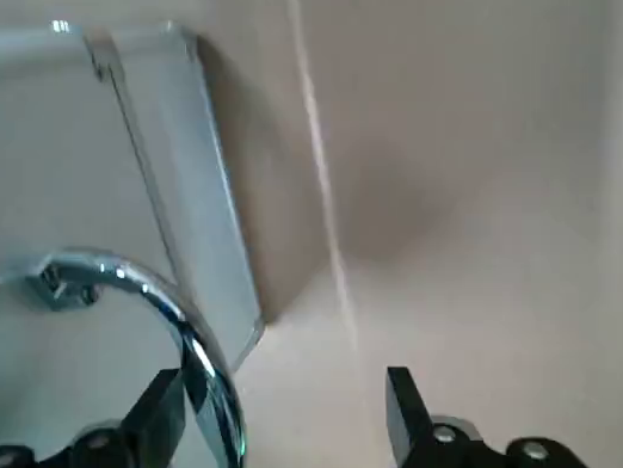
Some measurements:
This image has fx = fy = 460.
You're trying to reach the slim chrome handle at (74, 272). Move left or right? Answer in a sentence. The slim chrome handle at (74, 272) is positioned to the gripper's left.
